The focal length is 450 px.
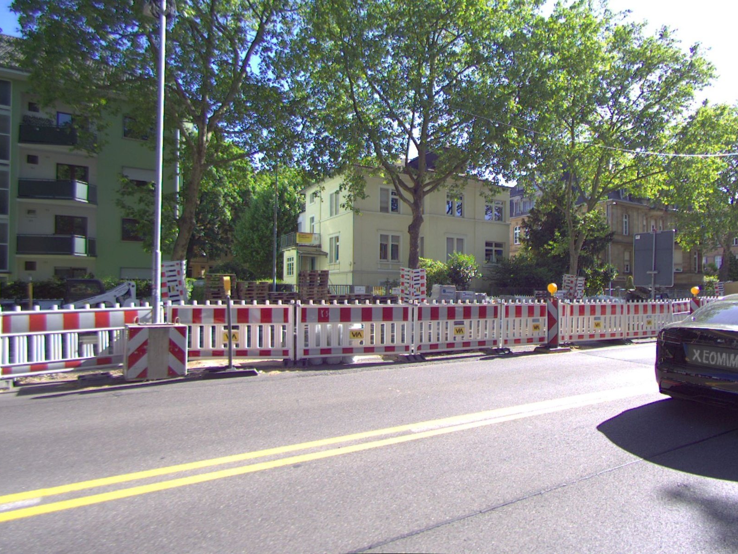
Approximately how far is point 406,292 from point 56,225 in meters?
22.3

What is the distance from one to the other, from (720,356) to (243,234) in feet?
164

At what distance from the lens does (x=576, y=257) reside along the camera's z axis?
36.6 meters

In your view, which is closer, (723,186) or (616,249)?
(723,186)

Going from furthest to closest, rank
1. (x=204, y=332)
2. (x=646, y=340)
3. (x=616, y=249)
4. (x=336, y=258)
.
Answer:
(x=616, y=249), (x=336, y=258), (x=204, y=332), (x=646, y=340)

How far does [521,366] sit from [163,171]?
25.8 m

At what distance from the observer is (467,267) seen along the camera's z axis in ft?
100

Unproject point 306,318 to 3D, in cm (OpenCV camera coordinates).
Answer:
(-110, 70, 807)

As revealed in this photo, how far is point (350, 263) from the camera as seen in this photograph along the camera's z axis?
33.2m

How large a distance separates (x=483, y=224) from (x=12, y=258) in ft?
101

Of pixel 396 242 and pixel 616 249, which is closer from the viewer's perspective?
pixel 396 242

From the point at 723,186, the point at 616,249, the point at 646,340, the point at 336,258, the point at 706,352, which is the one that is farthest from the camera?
the point at 616,249

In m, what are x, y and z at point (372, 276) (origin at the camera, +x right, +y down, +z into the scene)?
(0.35, -0.06, 34.11)

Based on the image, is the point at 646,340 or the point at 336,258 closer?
the point at 646,340

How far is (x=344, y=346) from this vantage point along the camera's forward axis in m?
8.24

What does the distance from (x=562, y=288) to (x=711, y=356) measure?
2707 cm

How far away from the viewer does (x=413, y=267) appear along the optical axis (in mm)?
24503

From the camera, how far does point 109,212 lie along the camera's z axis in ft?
86.4

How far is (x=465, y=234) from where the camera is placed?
36.4 m

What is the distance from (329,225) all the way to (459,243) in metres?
10.6

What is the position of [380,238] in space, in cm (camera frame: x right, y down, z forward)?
(90, -281, 3475)

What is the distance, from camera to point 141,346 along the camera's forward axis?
687 centimetres

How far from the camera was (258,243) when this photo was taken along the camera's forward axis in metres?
50.6
